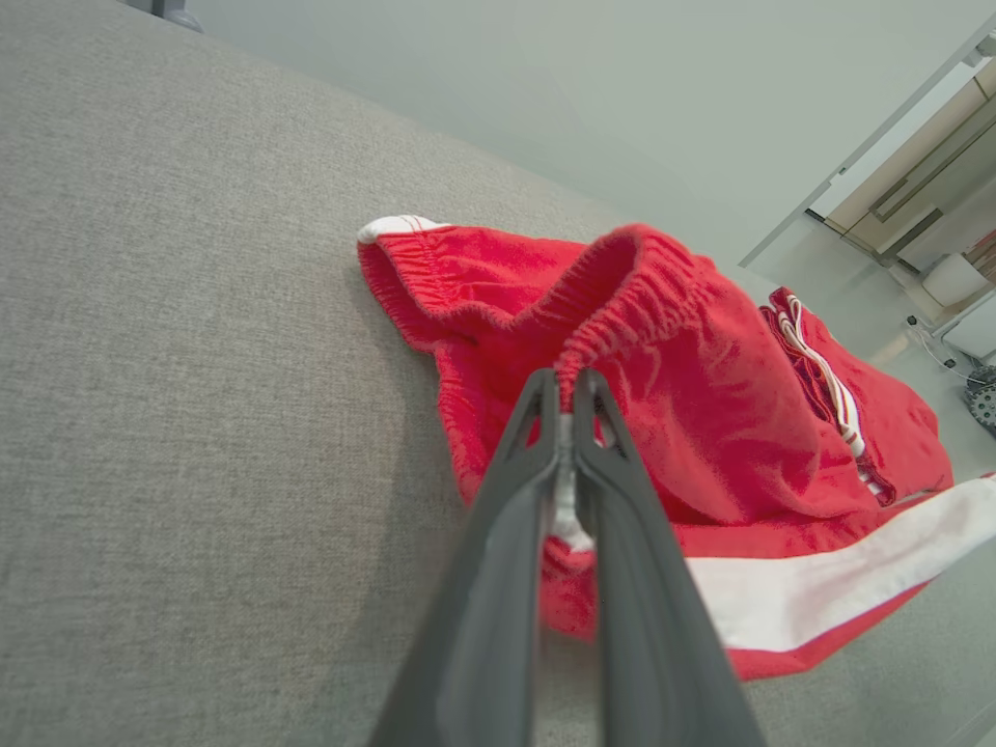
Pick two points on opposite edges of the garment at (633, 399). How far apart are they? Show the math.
True span ≈ 25.7 cm
Endpoints: (363, 228), (922, 583)
Span in pixels = √((922 − 363)² + (583 − 228)²) = 662 px
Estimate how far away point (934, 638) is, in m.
0.329
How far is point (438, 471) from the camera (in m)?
0.180
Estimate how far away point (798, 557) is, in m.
0.198
